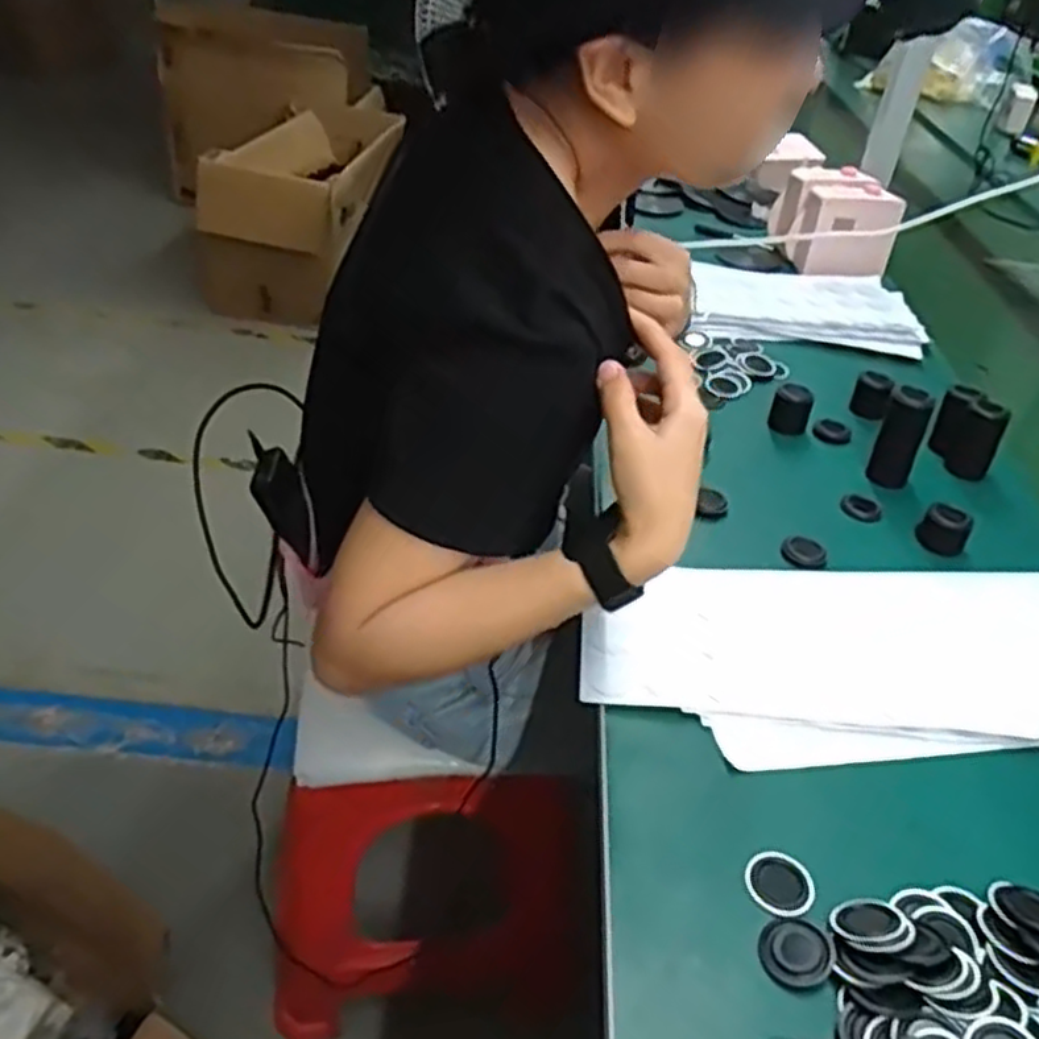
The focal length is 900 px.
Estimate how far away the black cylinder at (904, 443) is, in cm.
85.6
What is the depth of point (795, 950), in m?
0.482
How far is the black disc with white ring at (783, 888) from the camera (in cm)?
52.3
